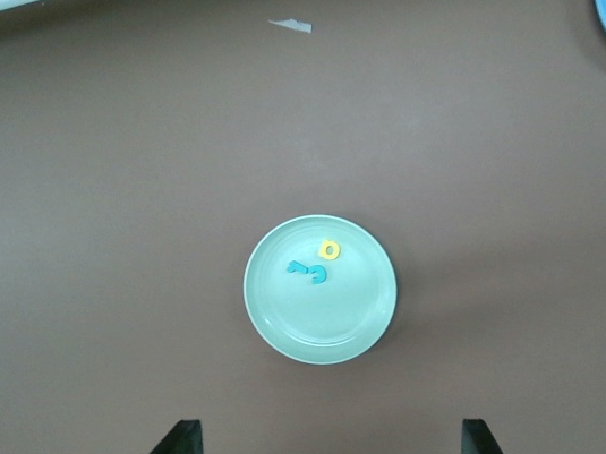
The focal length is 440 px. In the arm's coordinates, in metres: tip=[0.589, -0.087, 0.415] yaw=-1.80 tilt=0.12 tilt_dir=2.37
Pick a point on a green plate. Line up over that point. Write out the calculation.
Green plate: pixel (324, 322)
Spot straight below the gripper: (373, 251)
Offset right in the image ≈ -0.067 m
Offset up in the image ≈ -0.097 m
Image right, in the arm's axes = (cos(yaw), sin(yaw)) = (cos(-1.80), sin(-1.80)) = (-0.227, -0.974)
Image up, in the arm's axes = (-sin(yaw), cos(yaw)) = (0.974, -0.227)
Move = offset right × image right + offset up × image up = -0.067 × (-0.227, -0.974) + (-0.097) × (0.974, -0.227) = (-0.079, 0.087) m
New position = tip + move = (0.589, -0.087) + (-0.079, 0.087) = (0.510, 0.000) m
Length of the move = √((-0.079)² + 0.087²) = 0.118 m
Lined up already (within 0.02 m)? 0.118 ≥ 0.02, so no
